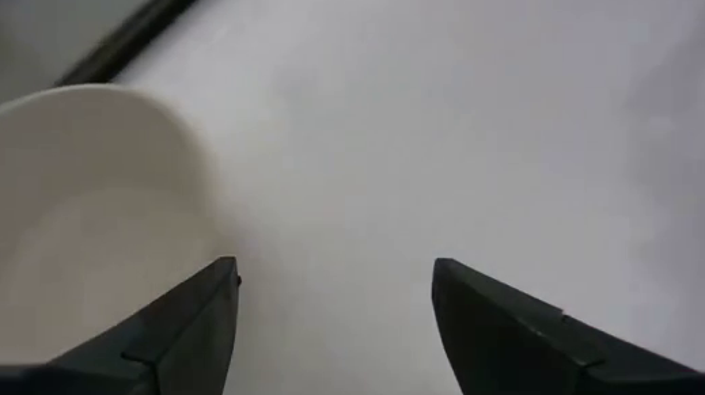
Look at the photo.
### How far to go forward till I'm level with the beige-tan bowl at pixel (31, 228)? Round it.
14 cm

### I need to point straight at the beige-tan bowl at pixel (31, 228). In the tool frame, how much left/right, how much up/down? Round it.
17 cm to the left; 5 cm down

